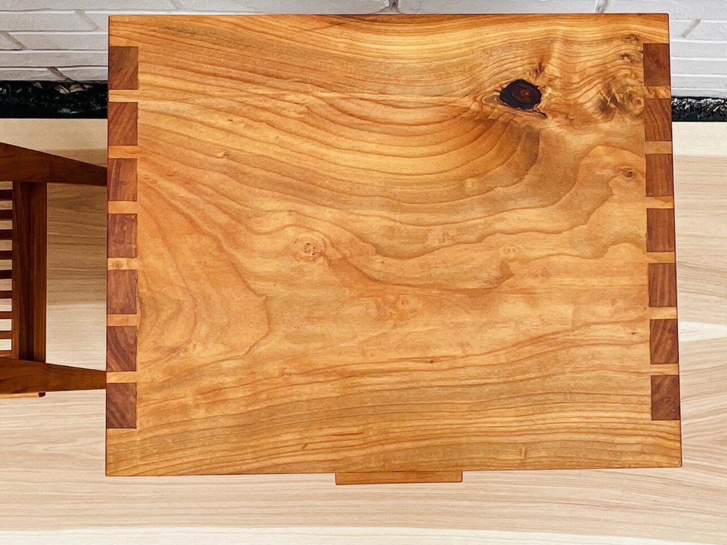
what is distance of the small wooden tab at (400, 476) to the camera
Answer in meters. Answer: About 0.656m
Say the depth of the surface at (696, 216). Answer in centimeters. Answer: About 96.7cm
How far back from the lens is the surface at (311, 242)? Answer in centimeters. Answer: About 64.4cm
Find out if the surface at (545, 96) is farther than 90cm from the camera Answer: No
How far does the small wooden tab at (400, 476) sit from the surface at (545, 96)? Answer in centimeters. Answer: About 30.9cm
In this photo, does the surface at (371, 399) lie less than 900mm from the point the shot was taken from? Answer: Yes
